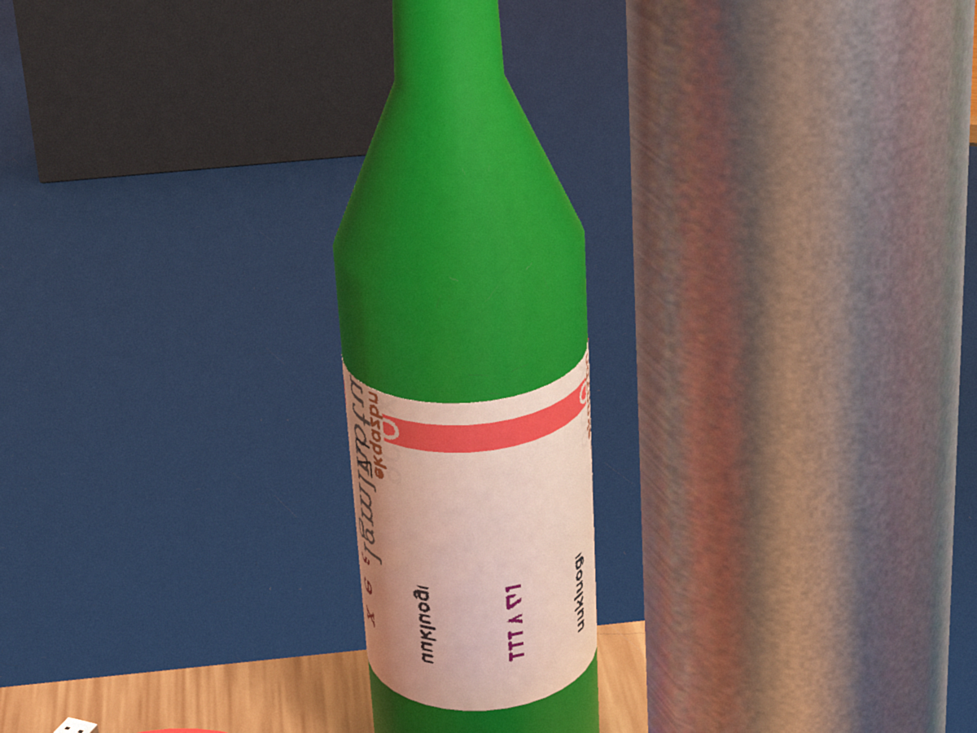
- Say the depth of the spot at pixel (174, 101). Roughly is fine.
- Around 325 centimetres
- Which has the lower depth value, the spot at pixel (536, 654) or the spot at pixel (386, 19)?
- The spot at pixel (536, 654)
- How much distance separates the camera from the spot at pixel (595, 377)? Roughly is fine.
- Around 267 centimetres
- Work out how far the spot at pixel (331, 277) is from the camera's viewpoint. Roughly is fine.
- Around 295 centimetres
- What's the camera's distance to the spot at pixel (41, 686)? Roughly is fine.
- Around 81 centimetres
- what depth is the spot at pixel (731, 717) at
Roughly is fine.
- Around 40 centimetres
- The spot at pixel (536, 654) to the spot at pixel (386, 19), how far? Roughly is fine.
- Around 260 centimetres
